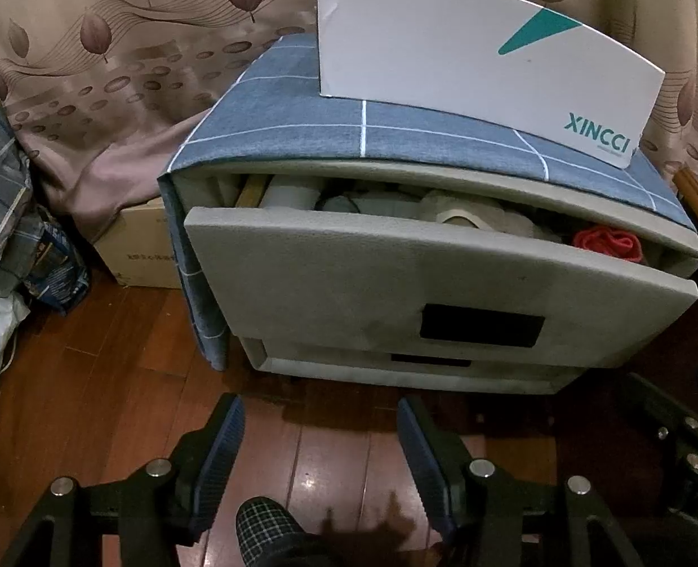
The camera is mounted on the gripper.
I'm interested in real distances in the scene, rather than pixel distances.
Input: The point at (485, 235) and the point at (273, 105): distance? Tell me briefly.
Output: Roughly 184 mm in a straight line.
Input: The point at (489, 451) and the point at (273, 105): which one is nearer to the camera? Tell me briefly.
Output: Pretty sure it's the point at (273, 105).
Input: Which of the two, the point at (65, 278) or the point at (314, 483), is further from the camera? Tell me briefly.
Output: The point at (65, 278) is more distant.
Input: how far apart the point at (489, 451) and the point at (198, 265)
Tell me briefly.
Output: Roughly 522 mm.
